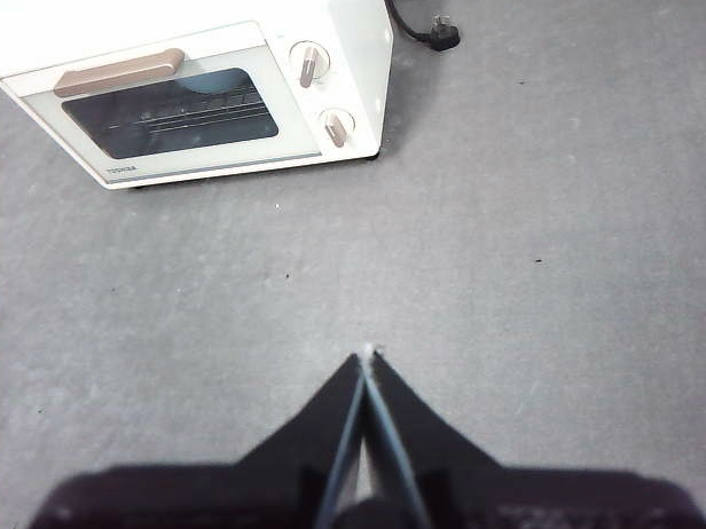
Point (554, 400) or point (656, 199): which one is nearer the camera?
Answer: Point (554, 400).
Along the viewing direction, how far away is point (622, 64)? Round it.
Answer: ~0.56 metres.
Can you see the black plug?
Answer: Yep.
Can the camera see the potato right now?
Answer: Nope.
